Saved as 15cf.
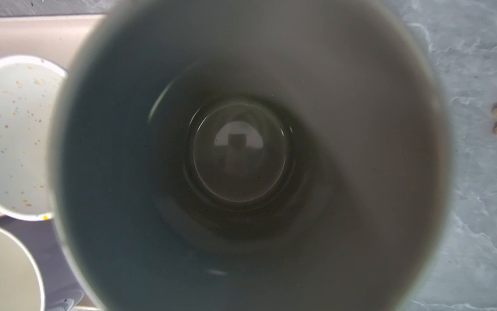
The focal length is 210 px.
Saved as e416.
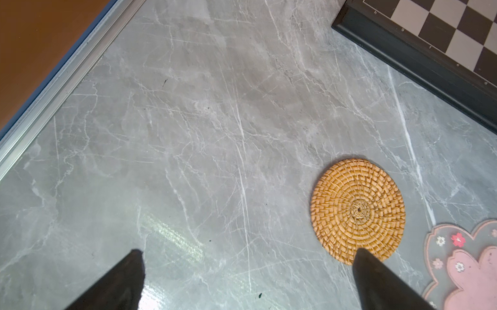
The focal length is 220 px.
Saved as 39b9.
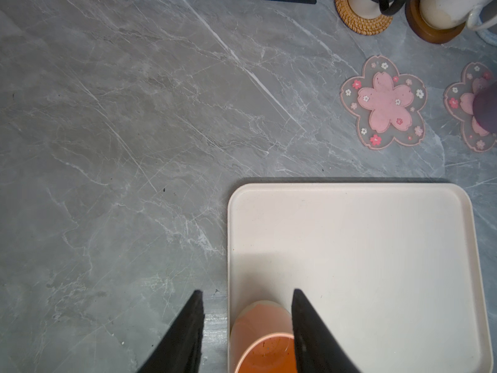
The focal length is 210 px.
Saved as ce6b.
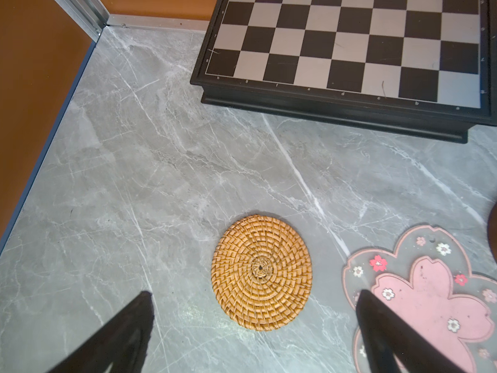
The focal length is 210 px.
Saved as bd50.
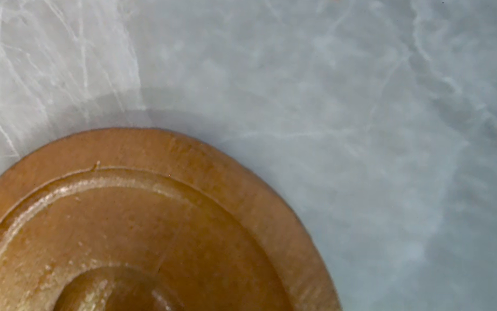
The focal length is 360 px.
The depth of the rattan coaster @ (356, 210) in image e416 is 24 centimetres.
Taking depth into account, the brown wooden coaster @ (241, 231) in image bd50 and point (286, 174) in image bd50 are 2 centimetres apart.
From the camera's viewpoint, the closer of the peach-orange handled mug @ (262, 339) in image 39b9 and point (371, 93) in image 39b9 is the peach-orange handled mug @ (262, 339) in image 39b9.
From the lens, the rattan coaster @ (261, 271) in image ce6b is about 22 centimetres away.
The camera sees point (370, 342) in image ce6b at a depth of 8 centimetres.
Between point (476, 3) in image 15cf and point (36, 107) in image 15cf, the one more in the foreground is point (36, 107) in image 15cf.
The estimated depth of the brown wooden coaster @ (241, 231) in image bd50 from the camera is 10 centimetres.
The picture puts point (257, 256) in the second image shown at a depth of 24 centimetres.
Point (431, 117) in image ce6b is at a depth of 20 centimetres.
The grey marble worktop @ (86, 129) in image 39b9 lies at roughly 29 centimetres from the camera.
